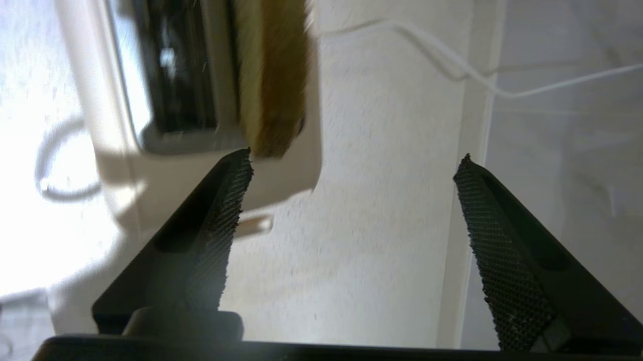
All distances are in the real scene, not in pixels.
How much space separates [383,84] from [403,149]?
10.9 centimetres

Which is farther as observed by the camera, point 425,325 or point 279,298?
point 425,325

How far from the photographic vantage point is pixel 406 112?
19.53 inches

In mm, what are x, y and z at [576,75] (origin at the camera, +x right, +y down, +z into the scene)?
(360, -146, 441)

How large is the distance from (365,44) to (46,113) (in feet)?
1.168

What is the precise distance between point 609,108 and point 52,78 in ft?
2.040

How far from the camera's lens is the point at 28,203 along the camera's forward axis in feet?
0.871

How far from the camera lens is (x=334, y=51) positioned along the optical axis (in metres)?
0.406

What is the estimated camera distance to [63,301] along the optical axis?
0.958 feet

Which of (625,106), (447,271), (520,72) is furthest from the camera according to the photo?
(447,271)

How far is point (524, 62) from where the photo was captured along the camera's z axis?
0.492m

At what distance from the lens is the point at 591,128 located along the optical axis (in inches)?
17.16

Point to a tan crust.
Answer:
(274, 75)

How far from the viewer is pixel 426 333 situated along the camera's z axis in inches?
26.46

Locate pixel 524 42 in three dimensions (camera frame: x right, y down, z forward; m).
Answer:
(0.316, -0.213, 0.487)

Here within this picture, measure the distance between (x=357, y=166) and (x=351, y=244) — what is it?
0.120 m

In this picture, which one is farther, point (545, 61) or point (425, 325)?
point (425, 325)

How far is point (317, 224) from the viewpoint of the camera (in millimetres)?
443
